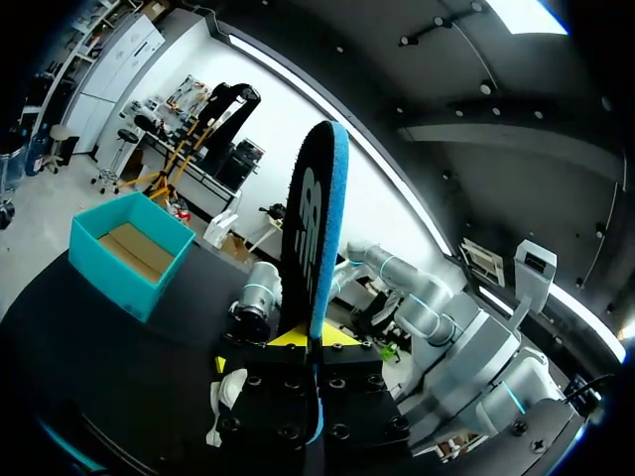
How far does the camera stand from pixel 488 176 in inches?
84.72

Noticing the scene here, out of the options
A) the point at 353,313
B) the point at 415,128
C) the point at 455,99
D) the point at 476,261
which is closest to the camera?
the point at 455,99

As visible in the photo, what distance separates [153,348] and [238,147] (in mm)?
2616

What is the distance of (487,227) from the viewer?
3070 mm

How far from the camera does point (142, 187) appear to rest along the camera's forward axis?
2048 mm

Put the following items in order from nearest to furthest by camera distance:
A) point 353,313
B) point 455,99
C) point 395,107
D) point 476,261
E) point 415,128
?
point 455,99 → point 415,128 → point 395,107 → point 476,261 → point 353,313

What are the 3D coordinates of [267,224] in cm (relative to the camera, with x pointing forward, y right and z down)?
(321.4, -75.5, -29.0)

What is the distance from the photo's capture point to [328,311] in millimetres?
3546

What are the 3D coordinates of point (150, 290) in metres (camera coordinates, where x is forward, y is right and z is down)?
(0.340, -0.356, 0.101)

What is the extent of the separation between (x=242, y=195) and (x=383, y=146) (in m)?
2.268

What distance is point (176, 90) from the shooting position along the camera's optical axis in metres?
2.032

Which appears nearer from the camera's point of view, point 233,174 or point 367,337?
point 233,174

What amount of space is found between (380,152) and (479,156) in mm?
1531

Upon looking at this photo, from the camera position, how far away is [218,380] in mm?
405

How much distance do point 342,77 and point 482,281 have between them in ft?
15.248

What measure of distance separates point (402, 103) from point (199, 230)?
3.468m

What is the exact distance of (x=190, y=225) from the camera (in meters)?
2.501

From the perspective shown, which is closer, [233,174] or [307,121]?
[233,174]

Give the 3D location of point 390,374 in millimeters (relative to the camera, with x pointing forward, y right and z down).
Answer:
(2756, 1207, 2122)

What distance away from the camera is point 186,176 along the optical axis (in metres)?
2.616

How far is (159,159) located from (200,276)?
2.939 meters

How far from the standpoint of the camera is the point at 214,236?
89.07 inches

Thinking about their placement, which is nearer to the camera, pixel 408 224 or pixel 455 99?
pixel 455 99
